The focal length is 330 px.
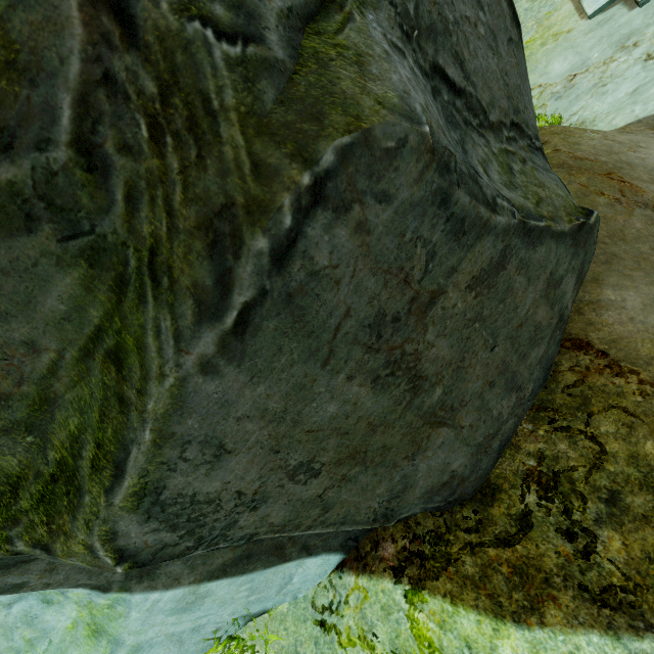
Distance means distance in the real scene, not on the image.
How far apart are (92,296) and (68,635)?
228 cm

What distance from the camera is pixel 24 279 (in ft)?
2.79

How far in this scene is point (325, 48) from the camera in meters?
0.90

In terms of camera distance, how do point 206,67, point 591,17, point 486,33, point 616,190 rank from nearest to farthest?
1. point 206,67
2. point 486,33
3. point 616,190
4. point 591,17

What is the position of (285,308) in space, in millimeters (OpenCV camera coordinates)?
(-114, -52, 903)

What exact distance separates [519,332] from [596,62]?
8.31 m

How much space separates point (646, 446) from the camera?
1.99m

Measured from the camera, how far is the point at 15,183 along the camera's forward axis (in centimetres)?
77

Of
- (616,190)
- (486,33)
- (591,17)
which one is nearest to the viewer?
(486,33)

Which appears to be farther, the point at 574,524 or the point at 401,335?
the point at 574,524

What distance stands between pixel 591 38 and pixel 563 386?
8.79 metres

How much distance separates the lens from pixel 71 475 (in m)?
1.03

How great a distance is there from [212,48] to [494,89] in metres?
1.77

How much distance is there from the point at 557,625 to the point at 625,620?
33 cm

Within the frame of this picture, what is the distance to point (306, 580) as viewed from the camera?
2232mm

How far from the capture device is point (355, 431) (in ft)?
4.27

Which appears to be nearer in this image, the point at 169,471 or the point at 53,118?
the point at 53,118

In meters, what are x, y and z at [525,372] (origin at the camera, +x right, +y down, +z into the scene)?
(1.16, 0.27, 1.91)

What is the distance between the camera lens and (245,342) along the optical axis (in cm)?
90

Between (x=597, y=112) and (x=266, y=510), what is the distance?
27.7 ft

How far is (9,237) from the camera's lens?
808 millimetres

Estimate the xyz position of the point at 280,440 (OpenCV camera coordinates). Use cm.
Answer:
(-16, 40, 114)

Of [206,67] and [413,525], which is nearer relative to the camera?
[206,67]
